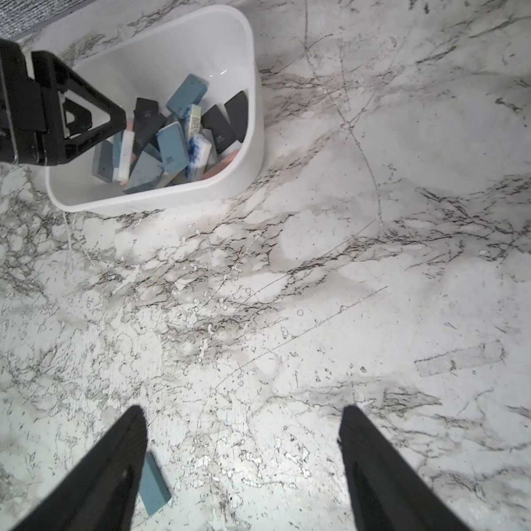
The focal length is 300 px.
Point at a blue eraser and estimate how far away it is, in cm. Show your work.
Pixel: (189, 94)
Edges: (173, 114), (200, 80)
Apparent size = sqrt((200 - 173)**2 + (114 - 80)**2) = 43 px
True size ~ 4.7 cm
Depth = focal length * true size / apparent size = 300 * 4.7 / 43 = 32.8 cm
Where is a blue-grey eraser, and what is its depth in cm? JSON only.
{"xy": [153, 489], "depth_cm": 29.0}
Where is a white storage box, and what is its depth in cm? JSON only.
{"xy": [203, 45], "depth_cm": 31.1}
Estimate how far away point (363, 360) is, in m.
0.25
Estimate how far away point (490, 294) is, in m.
0.22
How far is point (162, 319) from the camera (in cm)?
32.7
